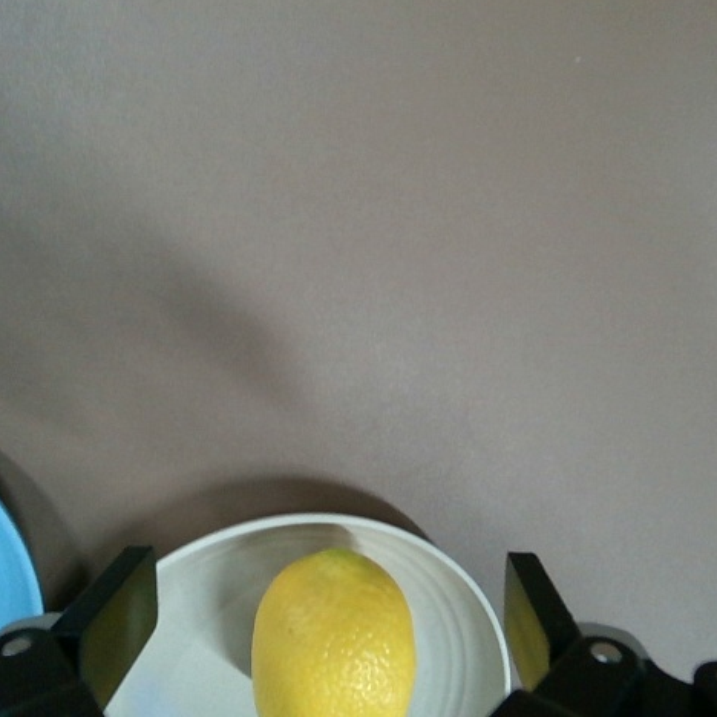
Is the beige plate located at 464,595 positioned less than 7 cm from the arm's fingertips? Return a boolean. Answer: False
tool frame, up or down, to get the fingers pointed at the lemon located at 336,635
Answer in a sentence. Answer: To aim directly at the lemon located at 336,635, the end effector must shift, in its own frame, down.
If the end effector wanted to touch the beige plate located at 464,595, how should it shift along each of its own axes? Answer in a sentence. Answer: The TCP reaches the beige plate located at 464,595 after a tool-frame translation of 51 mm right, 49 mm down and 88 mm forward.
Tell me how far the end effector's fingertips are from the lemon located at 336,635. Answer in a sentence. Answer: From the fingertips, the distance to the lemon located at 336,635 comes to 51 mm.
